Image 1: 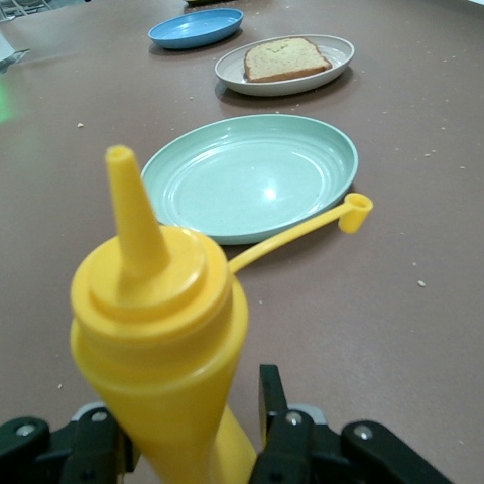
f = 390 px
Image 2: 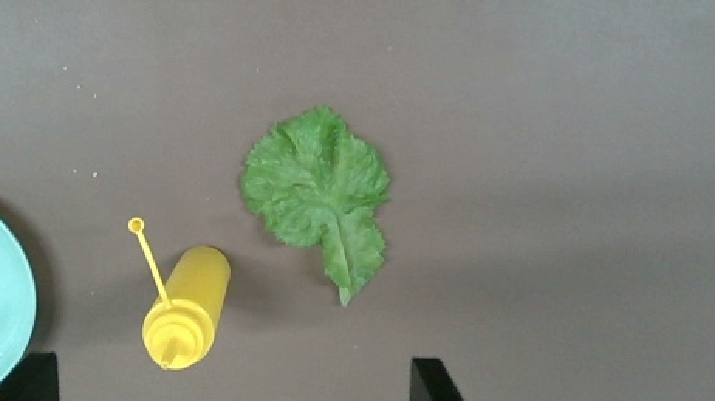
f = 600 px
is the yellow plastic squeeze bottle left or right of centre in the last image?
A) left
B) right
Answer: A)
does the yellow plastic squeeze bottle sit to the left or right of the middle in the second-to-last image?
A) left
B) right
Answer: A)
